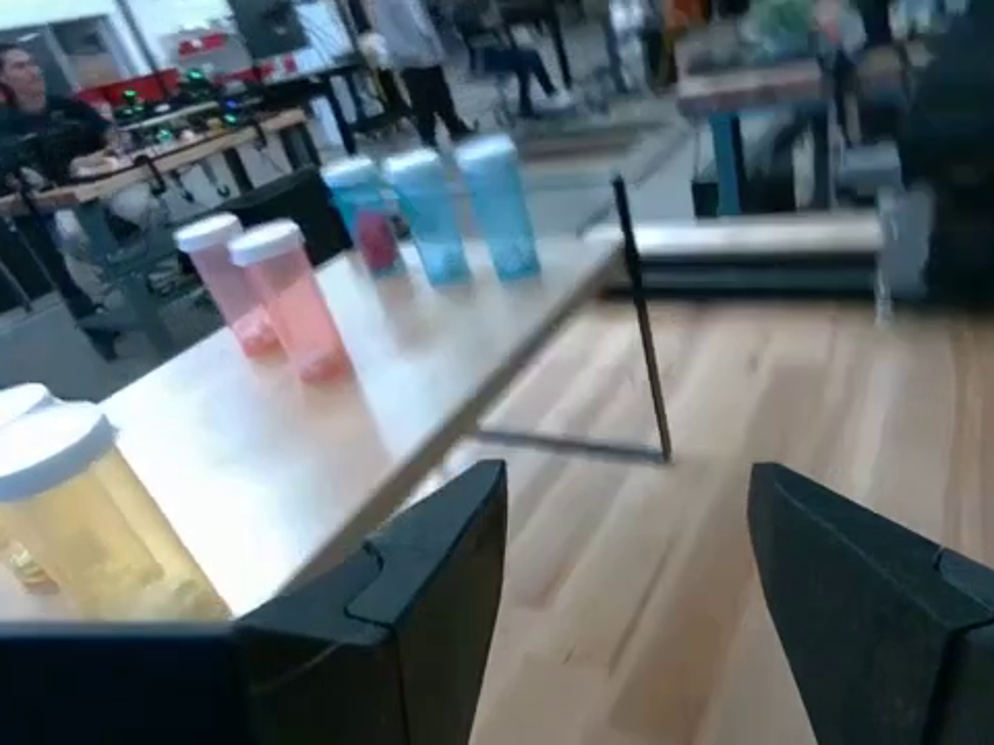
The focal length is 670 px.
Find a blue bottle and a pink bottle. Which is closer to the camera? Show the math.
Blue bottle: at (485, 158), depth ~ 30.9 cm
Pink bottle: at (270, 257), depth ~ 25.4 cm
Compare the depths: 25.4 < 30.9
Closer: pink bottle
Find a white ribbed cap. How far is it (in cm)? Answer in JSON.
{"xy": [44, 448], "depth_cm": 13.7}
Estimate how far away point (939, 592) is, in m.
0.065
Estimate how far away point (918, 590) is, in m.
0.066
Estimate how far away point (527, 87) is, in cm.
501.3
